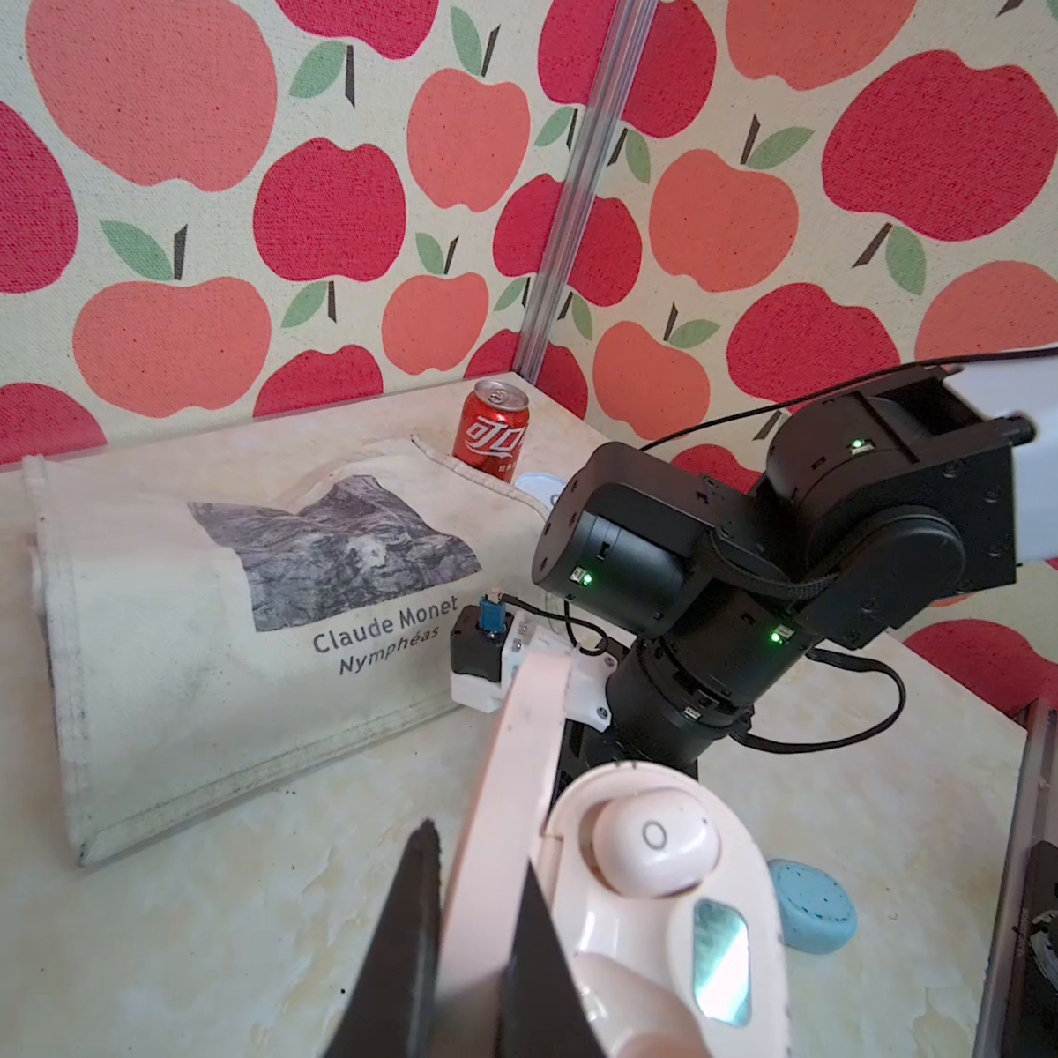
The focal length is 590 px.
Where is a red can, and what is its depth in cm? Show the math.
Position in the image: (495, 409)
Endpoints: (460, 419), (523, 436)
Apparent span = sqrt((523 - 460)^2 + (436 - 419)^2) = 65 px
Actual span ≈ 6.1 cm
Distance = focal length * actual span / apparent span = 590 * 6.1 / 65 = 55.4 cm
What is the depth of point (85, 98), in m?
0.443
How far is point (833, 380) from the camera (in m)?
0.675
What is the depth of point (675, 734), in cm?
27.6
